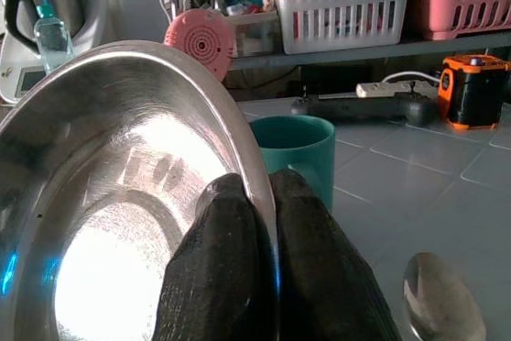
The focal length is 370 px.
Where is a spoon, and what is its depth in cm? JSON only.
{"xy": [447, 322], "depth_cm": 21.5}
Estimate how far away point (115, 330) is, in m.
0.14
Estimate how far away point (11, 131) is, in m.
0.16
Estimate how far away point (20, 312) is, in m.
0.17
